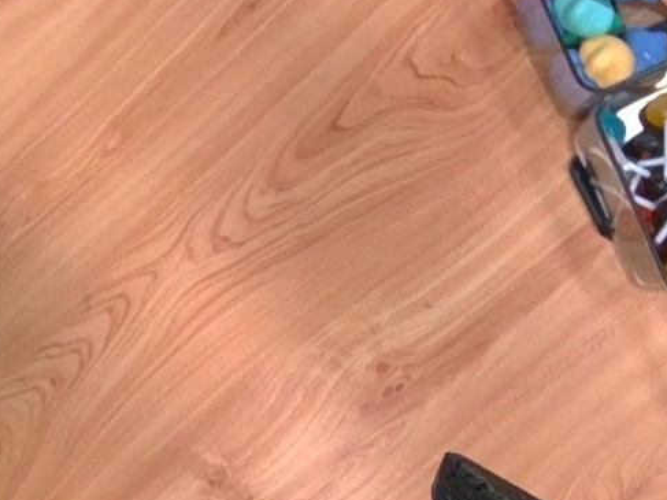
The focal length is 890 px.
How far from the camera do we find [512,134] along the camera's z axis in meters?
0.407

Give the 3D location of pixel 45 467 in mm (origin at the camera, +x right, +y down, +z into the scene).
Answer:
(-144, 109, 422)

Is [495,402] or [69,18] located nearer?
[495,402]

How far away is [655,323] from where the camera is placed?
398 mm

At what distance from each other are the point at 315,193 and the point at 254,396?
0.320ft

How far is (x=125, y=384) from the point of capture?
0.420m

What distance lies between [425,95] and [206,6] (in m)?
0.109

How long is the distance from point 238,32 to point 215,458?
7.81 inches

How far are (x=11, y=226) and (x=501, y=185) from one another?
23.2cm

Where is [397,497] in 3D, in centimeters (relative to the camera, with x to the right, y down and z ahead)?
(2.8, 11.3, 40.5)

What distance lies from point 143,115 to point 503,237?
17.4cm

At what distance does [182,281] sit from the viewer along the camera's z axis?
0.419 metres

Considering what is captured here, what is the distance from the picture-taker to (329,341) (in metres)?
0.411

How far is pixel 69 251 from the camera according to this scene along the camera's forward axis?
16.72 inches

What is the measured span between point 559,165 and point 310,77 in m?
0.114

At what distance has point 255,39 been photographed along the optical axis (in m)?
0.419

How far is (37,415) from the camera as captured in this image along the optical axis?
423 mm

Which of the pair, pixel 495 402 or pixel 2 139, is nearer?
pixel 495 402

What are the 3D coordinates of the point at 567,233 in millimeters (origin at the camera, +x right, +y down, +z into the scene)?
(96, -6, 402)

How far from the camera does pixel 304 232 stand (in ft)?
1.358
